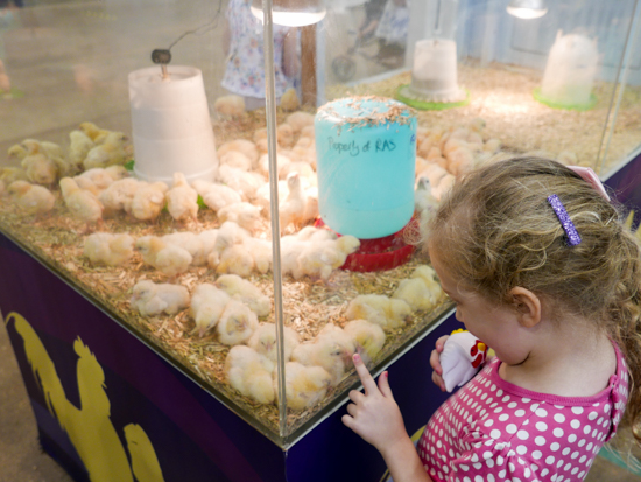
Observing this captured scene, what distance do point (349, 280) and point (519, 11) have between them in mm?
1190

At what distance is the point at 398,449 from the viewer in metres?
0.80

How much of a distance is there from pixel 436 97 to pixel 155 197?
940 millimetres

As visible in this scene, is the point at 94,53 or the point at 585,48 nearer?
the point at 94,53

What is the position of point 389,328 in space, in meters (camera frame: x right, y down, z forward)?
(0.12, 0.15, 0.95)

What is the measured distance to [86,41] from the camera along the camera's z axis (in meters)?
1.10

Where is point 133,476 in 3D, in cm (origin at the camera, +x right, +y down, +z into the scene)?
(-41, 52, 125)

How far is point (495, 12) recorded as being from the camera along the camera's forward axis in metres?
1.65

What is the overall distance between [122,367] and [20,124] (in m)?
0.63

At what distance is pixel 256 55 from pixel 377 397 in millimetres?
516

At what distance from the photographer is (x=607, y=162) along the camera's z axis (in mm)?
1754

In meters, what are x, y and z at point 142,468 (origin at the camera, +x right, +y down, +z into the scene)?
(-0.38, 0.48, 1.20)

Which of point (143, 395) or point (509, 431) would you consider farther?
point (143, 395)

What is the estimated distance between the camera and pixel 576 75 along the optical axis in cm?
179

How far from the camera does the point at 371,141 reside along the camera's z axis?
37.4 inches

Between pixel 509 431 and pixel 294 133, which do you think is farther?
pixel 294 133

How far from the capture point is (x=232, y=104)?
0.92 m

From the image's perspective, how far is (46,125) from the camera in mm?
1300

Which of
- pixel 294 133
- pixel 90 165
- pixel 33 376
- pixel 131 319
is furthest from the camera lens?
pixel 33 376

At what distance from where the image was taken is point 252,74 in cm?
79

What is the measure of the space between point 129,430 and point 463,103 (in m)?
1.31

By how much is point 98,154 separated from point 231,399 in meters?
0.70

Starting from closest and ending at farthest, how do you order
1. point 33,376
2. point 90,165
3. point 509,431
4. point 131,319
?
point 509,431 → point 131,319 → point 90,165 → point 33,376
